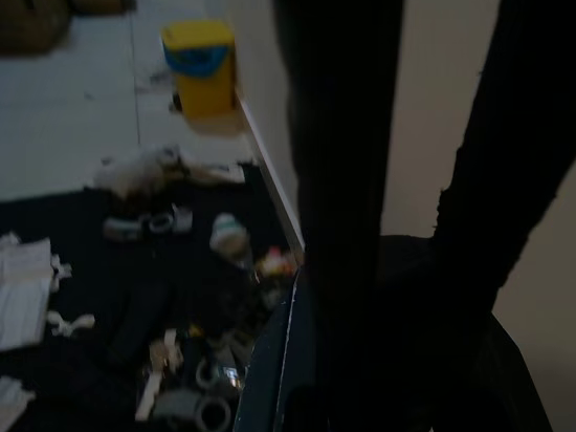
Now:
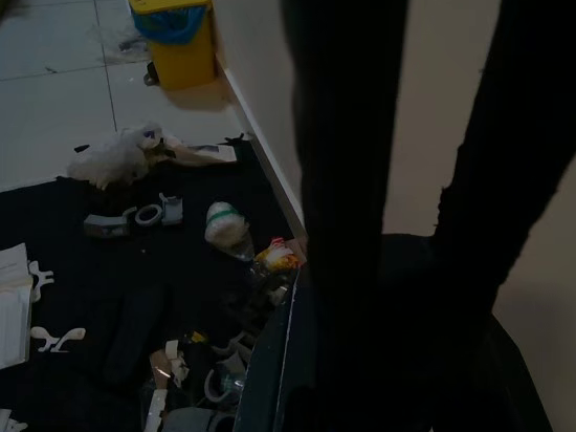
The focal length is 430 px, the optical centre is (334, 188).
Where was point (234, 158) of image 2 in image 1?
[242, 178]
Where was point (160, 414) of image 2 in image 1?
[154, 395]
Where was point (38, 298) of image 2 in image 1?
[56, 289]
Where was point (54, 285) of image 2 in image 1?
[72, 279]
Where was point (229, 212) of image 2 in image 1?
[233, 223]
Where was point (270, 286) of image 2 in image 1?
[264, 288]
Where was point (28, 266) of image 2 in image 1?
[51, 259]
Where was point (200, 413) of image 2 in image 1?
[190, 396]
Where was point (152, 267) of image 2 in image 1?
[159, 268]
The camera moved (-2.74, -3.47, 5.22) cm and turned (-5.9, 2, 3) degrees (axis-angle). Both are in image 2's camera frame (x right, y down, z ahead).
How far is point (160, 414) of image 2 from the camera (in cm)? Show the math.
In image 1: (154, 395)
Lens distortion: small
Corrected for the turn = (154, 395) rotated by (5.9, -2, -3) degrees = (154, 354)
Disparity in y = 354 - 414 = -60 px
Pixels from centre = 354 - 188 = 166 px
Depth = (focal length * move down - pixels from centre * move ahead) / disparity = (430 * (-3.47) - 166 * 5.22) / (-60) = (-1492.1 - 866.52) / (-60) = -2358.62 / (-60) = 39.3 cm
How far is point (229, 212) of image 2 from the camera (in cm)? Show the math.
In image 1: (233, 223)
Lens distortion: small
Corrected for the turn = (233, 223) rotated by (5.9, -2, -3) degrees = (218, 184)
Disparity in y = 184 - 212 = -28 px
Pixels from centre = 184 - 188 = -4 px
Depth = (focal length * move down - pixels from centre * move ahead) / disparity = (430 * (-3.47) - (-4) * 5.22) / (-28) = (-1492.1 - (-20.88)) / (-28) = -1471.22 / (-28) = 52.5 cm
